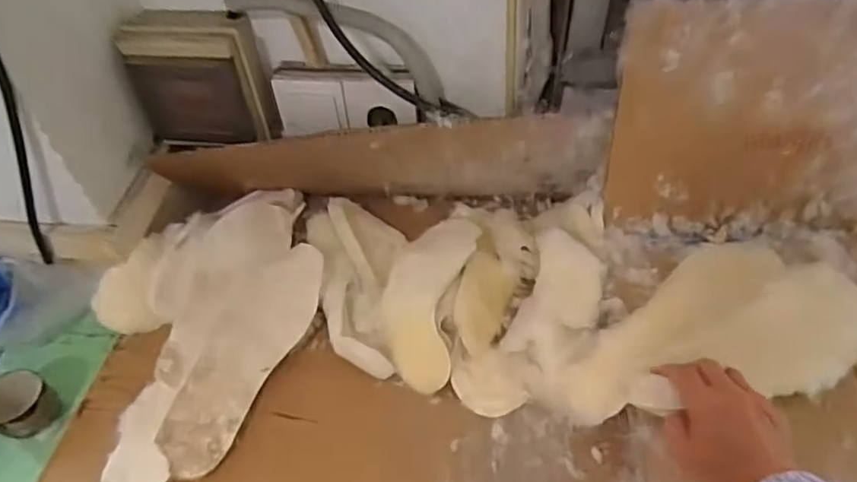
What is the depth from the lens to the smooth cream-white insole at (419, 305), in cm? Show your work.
Opposite edges: (453, 217), (414, 391)
Actual size across the view ≈ 19.9 cm
Size in pixels = √((453 - 414)² + (391 - 217)²) = 178 px
Focal length ≈ 590 px
Distance = focal length × actual size / size in pixels = 590 × 19.9 / 178 = 66.0 cm
